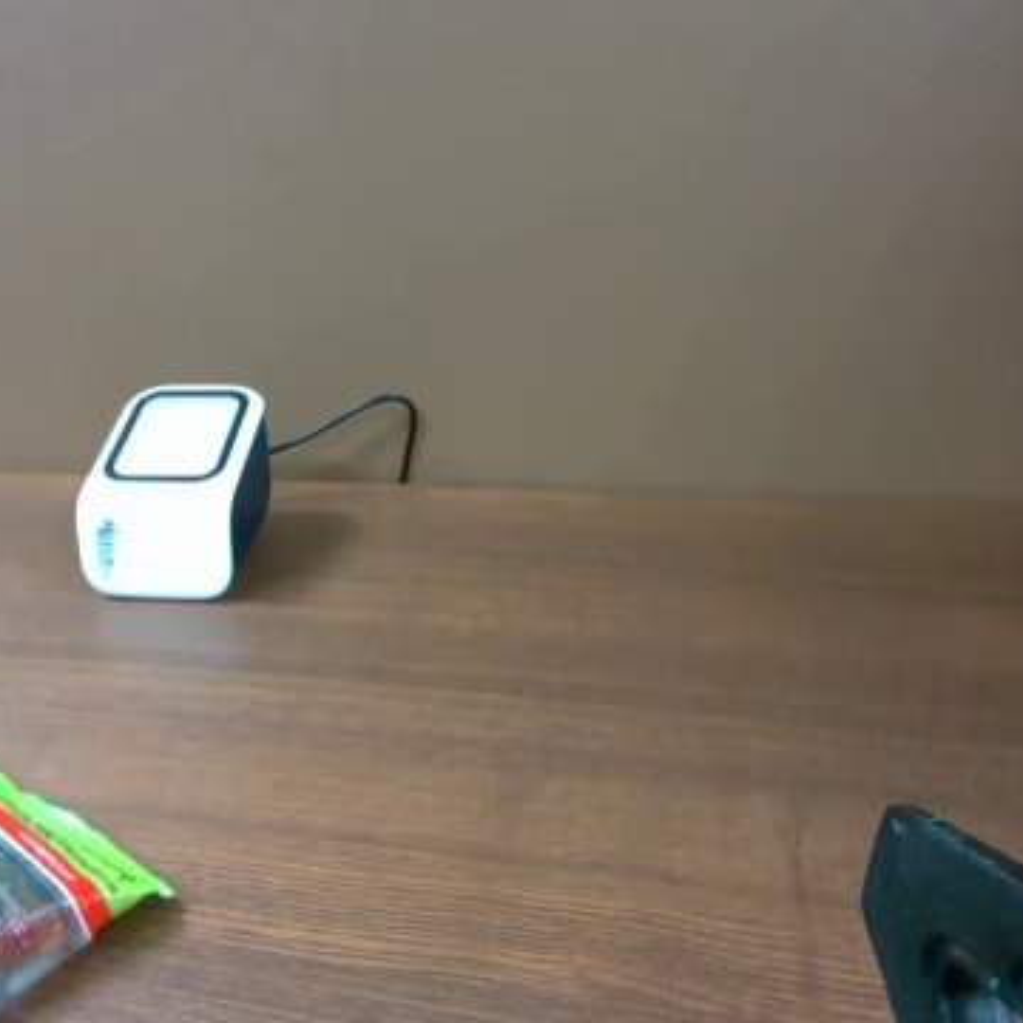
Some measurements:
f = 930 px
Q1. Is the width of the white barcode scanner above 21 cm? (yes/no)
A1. No

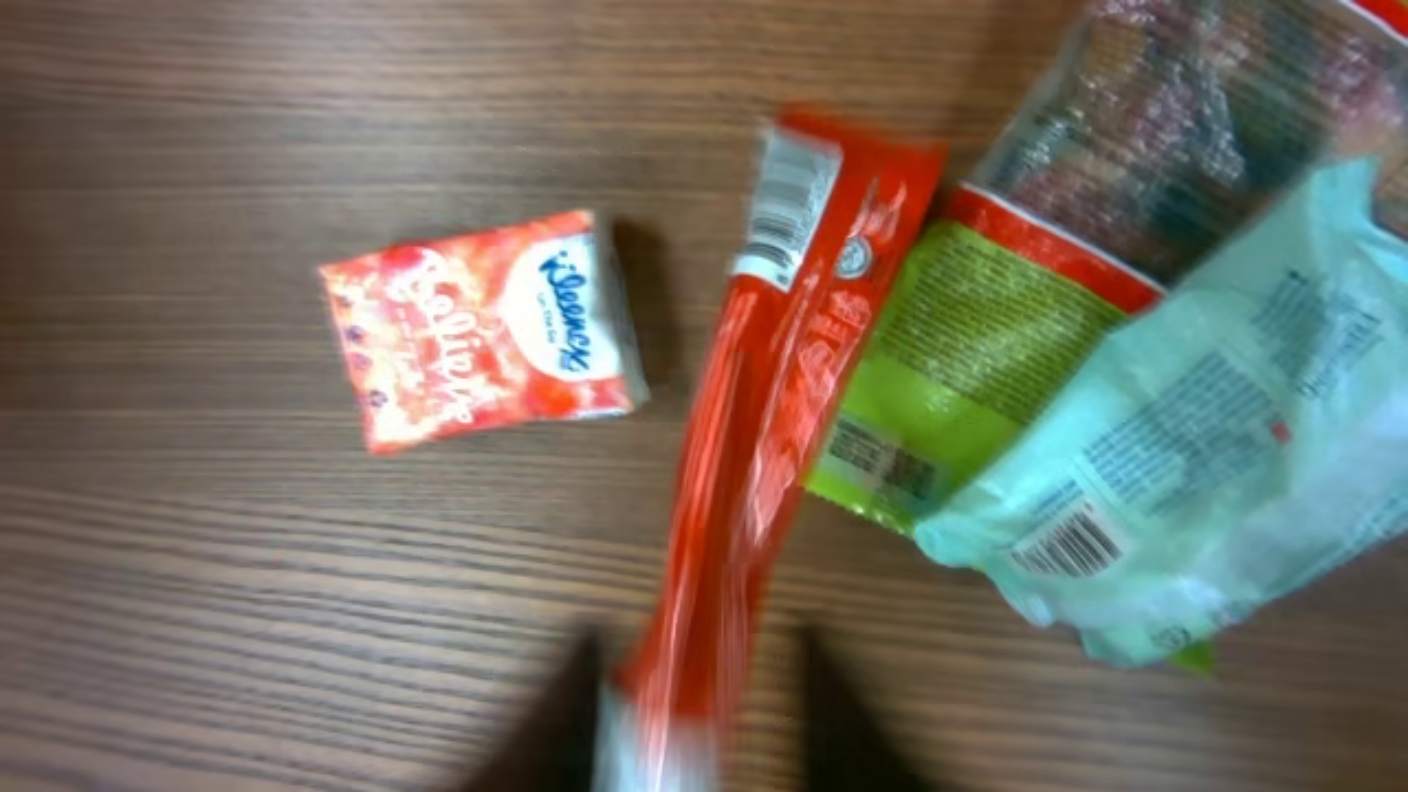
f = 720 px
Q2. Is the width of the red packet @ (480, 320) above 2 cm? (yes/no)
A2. Yes

